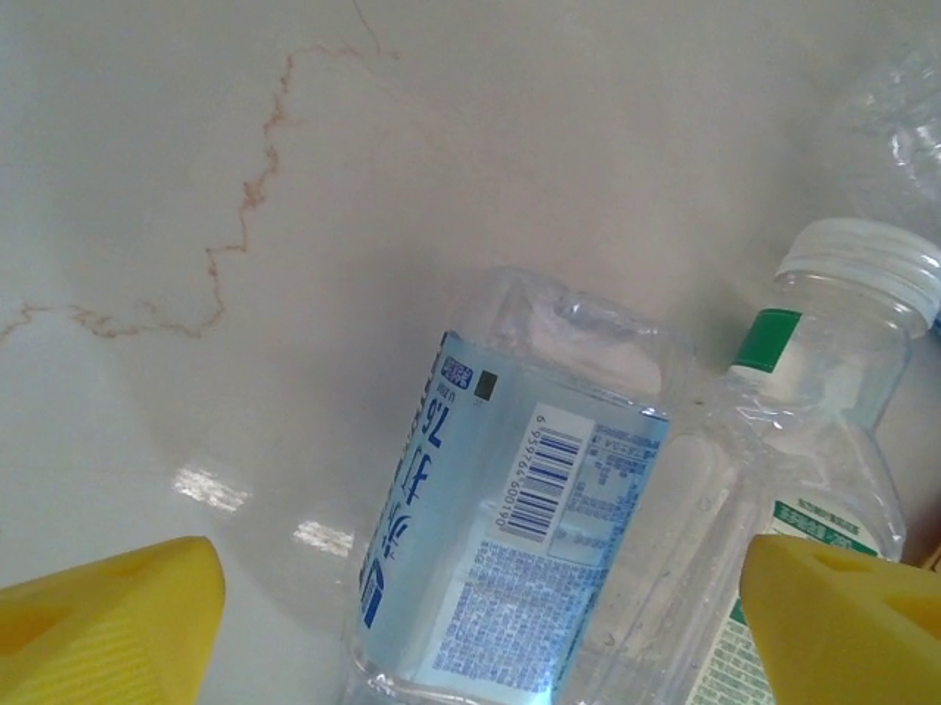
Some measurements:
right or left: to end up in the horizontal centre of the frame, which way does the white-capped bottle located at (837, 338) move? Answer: Left
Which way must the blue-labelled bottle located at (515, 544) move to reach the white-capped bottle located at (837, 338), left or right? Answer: Right
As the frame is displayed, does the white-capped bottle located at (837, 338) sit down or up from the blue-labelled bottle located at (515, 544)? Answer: Up
